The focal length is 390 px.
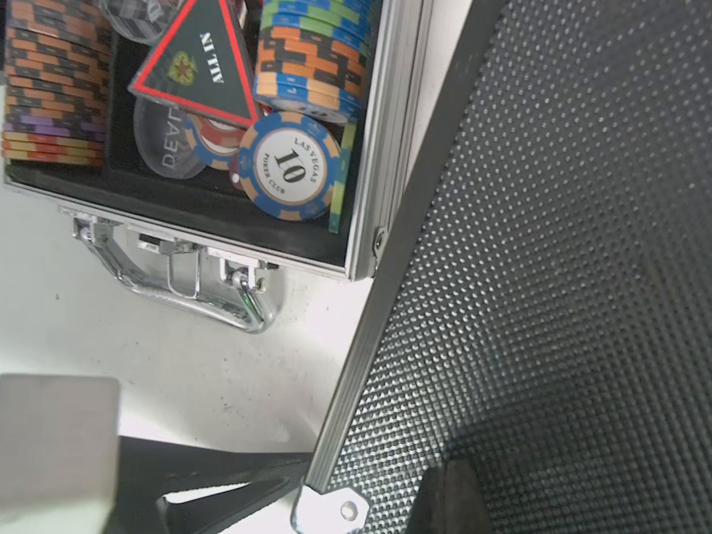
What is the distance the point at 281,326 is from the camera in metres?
0.195

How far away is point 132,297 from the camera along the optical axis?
23.7 centimetres

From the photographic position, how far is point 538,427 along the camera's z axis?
0.305ft

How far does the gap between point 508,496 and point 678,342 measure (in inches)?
2.12

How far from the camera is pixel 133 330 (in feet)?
0.786

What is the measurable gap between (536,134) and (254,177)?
0.118m

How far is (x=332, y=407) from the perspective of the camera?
11.5 cm

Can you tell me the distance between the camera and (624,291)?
0.083 meters

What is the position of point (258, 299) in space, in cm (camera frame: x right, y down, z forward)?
(-4.5, 1.5, 19.5)

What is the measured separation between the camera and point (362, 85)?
0.142 m

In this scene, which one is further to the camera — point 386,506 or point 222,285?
point 222,285

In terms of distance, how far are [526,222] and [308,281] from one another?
112 mm

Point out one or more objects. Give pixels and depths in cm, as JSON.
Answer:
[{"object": "closed case", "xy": [679, 204], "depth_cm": 7.7}]

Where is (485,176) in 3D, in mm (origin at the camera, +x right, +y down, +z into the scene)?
(33, -22, 94)

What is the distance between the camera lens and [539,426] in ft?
0.305

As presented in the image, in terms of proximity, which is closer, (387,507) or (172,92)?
(387,507)

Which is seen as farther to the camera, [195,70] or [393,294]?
[195,70]

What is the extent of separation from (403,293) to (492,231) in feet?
0.092
